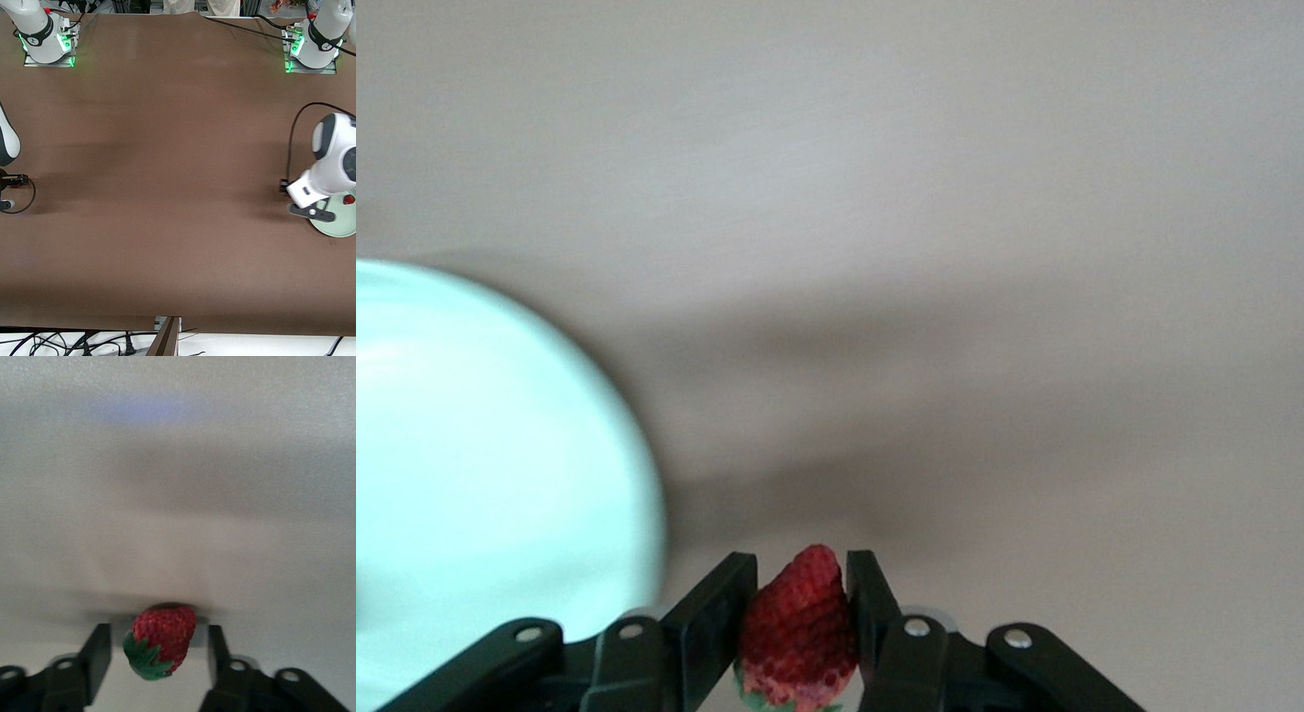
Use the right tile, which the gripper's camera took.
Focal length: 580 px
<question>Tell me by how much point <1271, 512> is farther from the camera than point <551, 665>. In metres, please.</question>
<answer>About 0.157 metres further away.</answer>
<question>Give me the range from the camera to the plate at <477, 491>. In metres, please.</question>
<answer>Somewhere near 0.228 metres.</answer>
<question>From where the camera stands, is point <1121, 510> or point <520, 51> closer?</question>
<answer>Point <520, 51> is closer to the camera.</answer>
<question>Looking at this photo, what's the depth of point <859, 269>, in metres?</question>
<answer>That's 0.228 metres.</answer>
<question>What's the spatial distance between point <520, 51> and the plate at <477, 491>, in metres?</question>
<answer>Approximately 0.169 metres.</answer>
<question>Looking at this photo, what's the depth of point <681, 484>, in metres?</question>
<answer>Roughly 0.239 metres.</answer>
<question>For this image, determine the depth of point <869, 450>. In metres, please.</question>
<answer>Somewhere near 0.242 metres.</answer>
